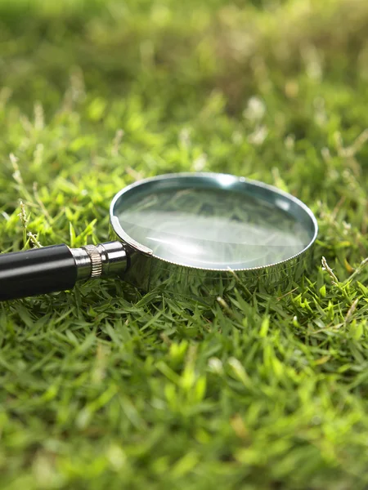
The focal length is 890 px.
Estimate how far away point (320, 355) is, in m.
0.310
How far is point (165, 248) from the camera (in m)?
0.325
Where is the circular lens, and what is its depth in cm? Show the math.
Position in the image: (213, 221)
Edge pixels: (114, 211), (313, 233)
Size in pixels = √((313 - 114)² + (233 - 211)²) = 200 px
True size ≈ 7.9 cm
Distance from the camera = focal length · true size / size in pixels = 890 · 7.9 / 200 = 35.2 cm
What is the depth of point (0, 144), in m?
0.425
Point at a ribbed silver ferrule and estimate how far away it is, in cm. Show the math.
Position in the image: (100, 260)
Edge pixels: (75, 263), (126, 256)
Size in pixels = √((126 - 75)² + (263 - 256)²) = 51 px
True size ≈ 1.8 cm
Distance from the camera = focal length · true size / size in pixels = 890 · 1.8 / 51 = 31.4 cm
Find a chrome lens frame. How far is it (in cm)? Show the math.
Position in the image: (209, 278)
Edge pixels: (114, 238), (314, 242)
Size in pixels = √((314 - 114)² + (242 - 238)²) = 200 px
True size ≈ 7.2 cm
Distance from the camera = focal length · true size / size in pixels = 890 · 7.2 / 200 = 32.0 cm
